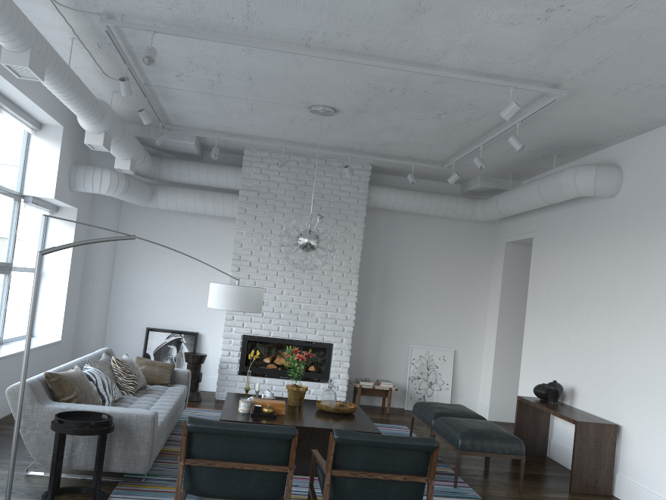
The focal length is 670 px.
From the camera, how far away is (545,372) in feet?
24.4

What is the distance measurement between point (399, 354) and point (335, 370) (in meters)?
1.14

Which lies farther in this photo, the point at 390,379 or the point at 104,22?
the point at 390,379

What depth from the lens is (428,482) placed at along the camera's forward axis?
3.97m

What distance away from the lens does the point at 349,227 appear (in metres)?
8.76

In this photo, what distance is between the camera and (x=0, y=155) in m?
32.2

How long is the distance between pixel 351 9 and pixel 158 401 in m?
3.62

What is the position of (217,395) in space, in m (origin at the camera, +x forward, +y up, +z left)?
(8.45, -1.84, 1.45)

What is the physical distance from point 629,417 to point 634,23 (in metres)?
3.39

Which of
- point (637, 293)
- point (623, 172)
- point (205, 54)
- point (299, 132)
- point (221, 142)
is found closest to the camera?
point (205, 54)

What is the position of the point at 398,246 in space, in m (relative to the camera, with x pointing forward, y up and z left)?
(9.42, 0.05, -0.92)

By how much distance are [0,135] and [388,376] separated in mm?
28942

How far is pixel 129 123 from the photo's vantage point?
318 inches

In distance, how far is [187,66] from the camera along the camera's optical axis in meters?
5.64

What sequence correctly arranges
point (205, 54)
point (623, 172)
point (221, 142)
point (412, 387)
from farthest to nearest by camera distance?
1. point (412, 387)
2. point (221, 142)
3. point (623, 172)
4. point (205, 54)

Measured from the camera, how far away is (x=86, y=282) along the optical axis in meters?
8.65

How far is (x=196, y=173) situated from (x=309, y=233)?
3084mm

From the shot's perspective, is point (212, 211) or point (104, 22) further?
point (212, 211)

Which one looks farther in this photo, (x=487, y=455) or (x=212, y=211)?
(x=212, y=211)

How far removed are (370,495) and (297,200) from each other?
17.1 ft

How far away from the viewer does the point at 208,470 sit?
3.86 metres

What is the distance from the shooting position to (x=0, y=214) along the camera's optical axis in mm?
31945

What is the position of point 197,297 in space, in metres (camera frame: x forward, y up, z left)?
(9.07, -0.64, 1.82)
